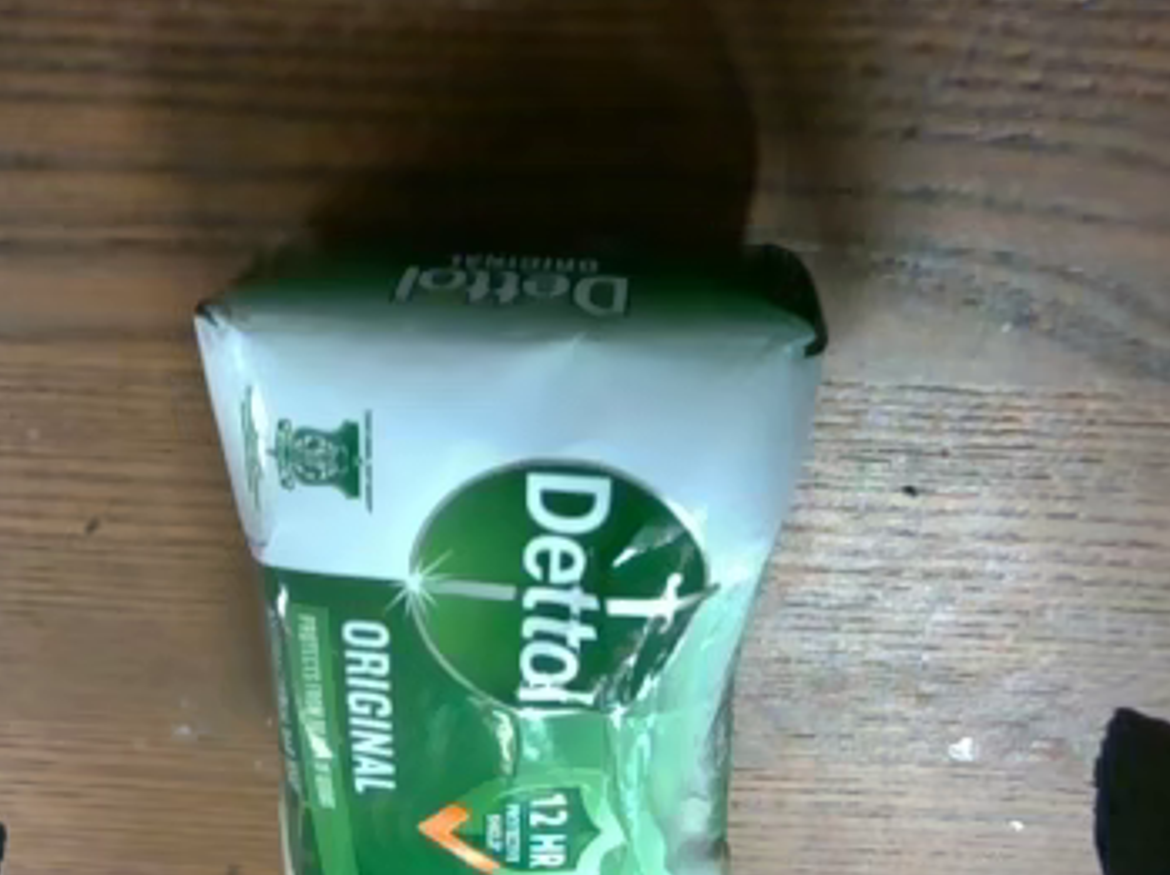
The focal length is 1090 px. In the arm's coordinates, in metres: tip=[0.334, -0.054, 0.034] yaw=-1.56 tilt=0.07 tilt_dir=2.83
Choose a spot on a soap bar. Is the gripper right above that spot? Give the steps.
Soap bar: pixel (517, 420)
Spot straight below the gripper: (484, 695)
Offset right in the picture ~ 0.002 m
Offset up in the picture ~ 0.029 m
Picture right, in the arm's axes = (cos(yaw), sin(yaw)) = (cos(-1.56), sin(-1.56)) = (0.011, -1.000)
Picture up, in the arm's axes = (-sin(yaw), cos(yaw)) = (1.000, 0.011)
Move = offset right * picture right + offset up * picture up = 0.002 * (0.011, -1.000) + 0.029 * (1.000, 0.011) = (0.029, -0.002) m
Target = tip + move = (0.334, -0.054) + (0.029, -0.002) = (0.363, -0.056) m
Distance to move = sqrt(0.029**2 + (-0.002)**2) = 0.029 m
Lined up (within 0.02 m)? 0.029 >= 0.02, so no
